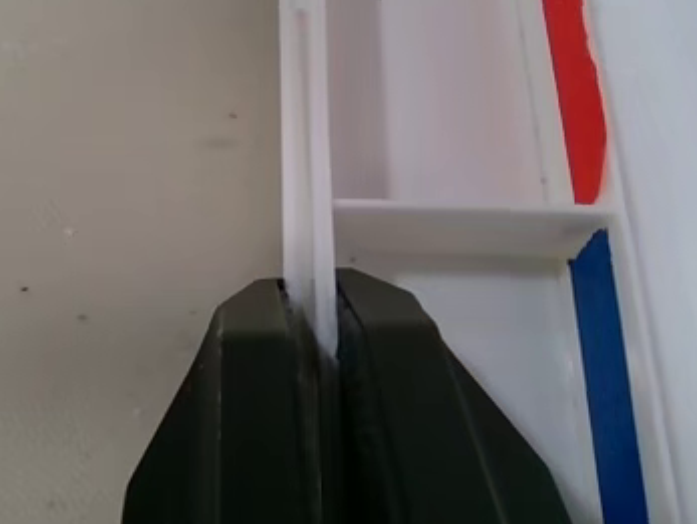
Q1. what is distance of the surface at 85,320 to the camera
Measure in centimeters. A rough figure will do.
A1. 10 centimeters

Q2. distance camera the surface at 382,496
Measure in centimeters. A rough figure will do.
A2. 7 centimeters

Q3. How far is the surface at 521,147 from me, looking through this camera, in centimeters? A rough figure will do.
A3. 11 centimeters

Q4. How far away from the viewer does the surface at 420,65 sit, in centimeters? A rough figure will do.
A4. 12 centimeters

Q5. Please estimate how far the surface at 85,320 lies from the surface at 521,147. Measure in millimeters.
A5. 64 millimeters

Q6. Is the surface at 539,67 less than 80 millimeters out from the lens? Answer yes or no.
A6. no

